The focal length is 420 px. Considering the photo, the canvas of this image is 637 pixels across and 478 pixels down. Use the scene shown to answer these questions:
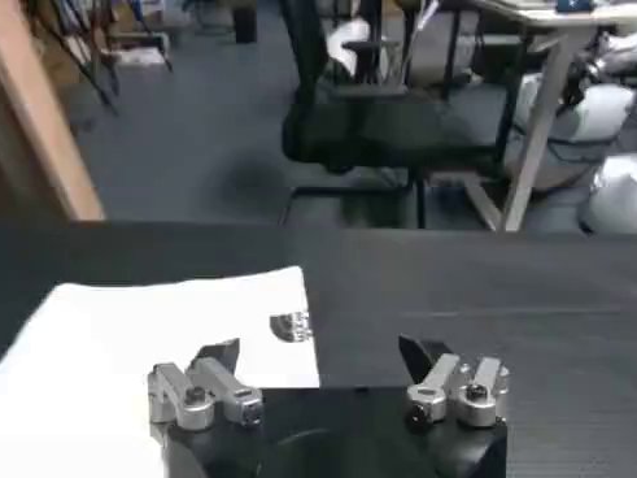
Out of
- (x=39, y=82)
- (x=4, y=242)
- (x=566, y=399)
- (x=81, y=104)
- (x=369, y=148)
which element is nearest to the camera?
(x=566, y=399)

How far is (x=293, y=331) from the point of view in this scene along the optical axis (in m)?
0.276

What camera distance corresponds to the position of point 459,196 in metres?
2.067

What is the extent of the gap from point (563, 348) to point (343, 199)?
1789mm

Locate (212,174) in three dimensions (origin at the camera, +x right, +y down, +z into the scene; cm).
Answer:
(-58.5, -35.1, 230.3)

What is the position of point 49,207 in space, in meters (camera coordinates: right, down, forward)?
(-0.671, -0.079, 1.022)

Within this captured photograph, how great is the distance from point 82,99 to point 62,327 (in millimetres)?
3657

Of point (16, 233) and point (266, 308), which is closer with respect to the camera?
point (266, 308)

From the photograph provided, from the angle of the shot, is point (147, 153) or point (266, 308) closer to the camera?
point (266, 308)

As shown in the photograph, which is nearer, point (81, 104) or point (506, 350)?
point (506, 350)

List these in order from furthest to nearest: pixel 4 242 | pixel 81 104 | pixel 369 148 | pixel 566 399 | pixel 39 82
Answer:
1. pixel 81 104
2. pixel 369 148
3. pixel 39 82
4. pixel 4 242
5. pixel 566 399

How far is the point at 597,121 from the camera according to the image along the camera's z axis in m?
2.591

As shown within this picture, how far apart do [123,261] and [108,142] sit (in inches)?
106.68

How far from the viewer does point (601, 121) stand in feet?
8.512

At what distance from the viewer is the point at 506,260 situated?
0.333 m

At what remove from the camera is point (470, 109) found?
3137 millimetres

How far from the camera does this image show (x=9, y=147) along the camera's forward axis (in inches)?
38.75

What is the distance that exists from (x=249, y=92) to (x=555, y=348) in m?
3.451

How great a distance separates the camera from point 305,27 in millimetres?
1319

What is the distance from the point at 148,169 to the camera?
2365 millimetres

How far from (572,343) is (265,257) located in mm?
220

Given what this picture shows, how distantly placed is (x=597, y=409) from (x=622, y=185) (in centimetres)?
182.6

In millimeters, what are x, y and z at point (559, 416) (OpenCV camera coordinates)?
(130, 95, 229)
